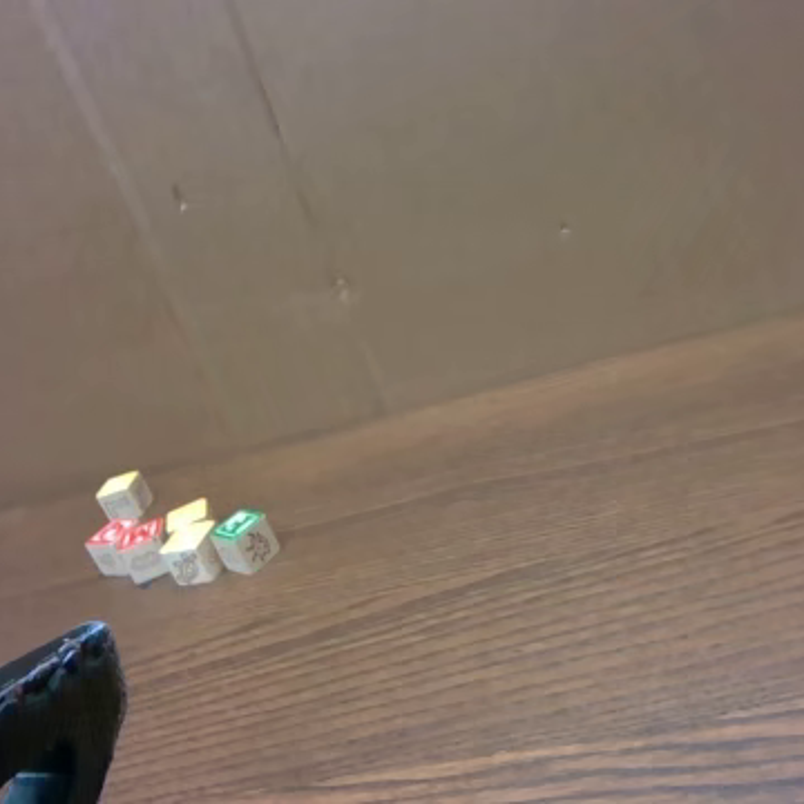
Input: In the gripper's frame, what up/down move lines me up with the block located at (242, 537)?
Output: Down: 8.3 in
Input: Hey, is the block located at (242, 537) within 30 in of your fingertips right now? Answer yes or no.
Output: Yes
